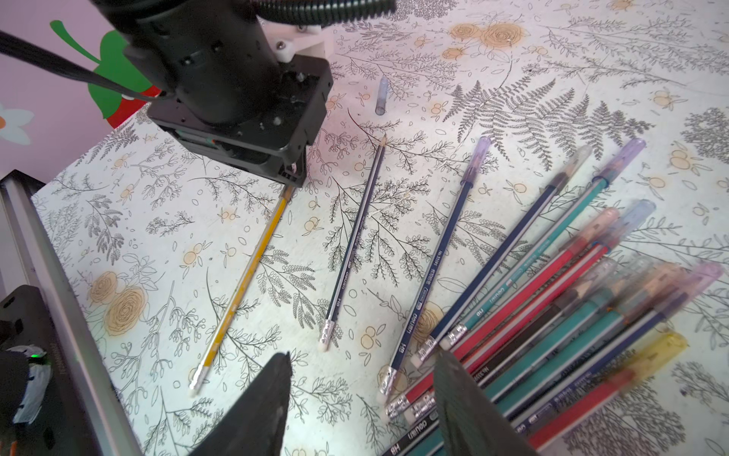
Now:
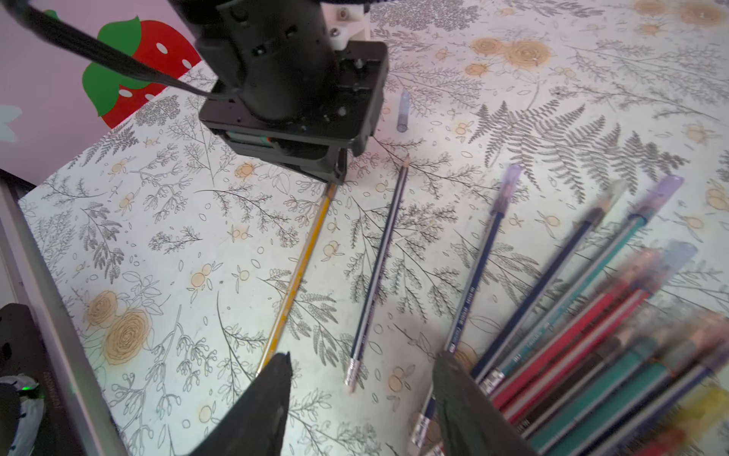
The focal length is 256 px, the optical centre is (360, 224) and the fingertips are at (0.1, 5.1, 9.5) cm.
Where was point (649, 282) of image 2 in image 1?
[608, 238]
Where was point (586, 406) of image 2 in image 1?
[544, 352]
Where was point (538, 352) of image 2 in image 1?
[500, 306]
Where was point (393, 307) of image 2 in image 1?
[367, 273]
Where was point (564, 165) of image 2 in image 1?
[533, 136]
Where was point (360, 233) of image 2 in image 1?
[339, 209]
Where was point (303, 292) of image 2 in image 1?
[284, 264]
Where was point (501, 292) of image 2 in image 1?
[469, 255]
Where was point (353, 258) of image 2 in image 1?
[332, 232]
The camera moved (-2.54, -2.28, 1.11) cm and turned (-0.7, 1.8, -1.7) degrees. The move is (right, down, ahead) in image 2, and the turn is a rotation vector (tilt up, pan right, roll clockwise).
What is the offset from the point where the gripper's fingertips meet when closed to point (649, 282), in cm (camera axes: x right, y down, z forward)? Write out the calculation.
In image 1: (608, 238)
Lens distortion: small
With the camera's turn undone = (608, 238) rotated by (0.7, -1.8, 1.7) degrees = (592, 242)
Parallax in x = 592 - 649 = -57 px
Pixels from centre = 592 - 360 = 232 px
Depth = (focal length × move right - pixels from centre × move ahead) / parallax = (256 × (-2.54) - 232 × 1.11) / (-57) = (-650.24 - 257.52) / (-57) = -907.76 / (-57) = 15.9 cm
Right of the camera ≈ 18.0 cm
Down from the camera ≈ 3.4 cm
Offset = (right, down, depth) - fingertips = (18.0, 3.4, 15.9) - (0.1, 5.1, 9.5) = (17.9, -1.7, 6.4) cm
Between the fingers? no
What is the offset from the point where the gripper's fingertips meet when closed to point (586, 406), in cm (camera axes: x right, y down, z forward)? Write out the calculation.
In image 1: (544, 352)
Lens distortion: small
With the camera's turn undone = (544, 352) rotated by (0.7, -1.8, 1.7) degrees = (527, 351)
Parallax in x = 527 - 586 = -59 px
Pixels from centre = 527 - 360 = 167 px
Depth = (focal length × move right - pixels from centre × move ahead) / parallax = (256 × (-2.54) - 167 × 1.11) / (-59) = (-650.24 - 185.37) / (-59) = -835.61 / (-59) = 14.2 cm
Right of the camera ≈ 12.6 cm
Down from the camera ≈ 9.4 cm
Offset = (right, down, depth) - fingertips = (12.6, 9.4, 14.2) - (0.1, 5.1, 9.5) = (12.5, 4.3, 4.7) cm
Between the fingers? no
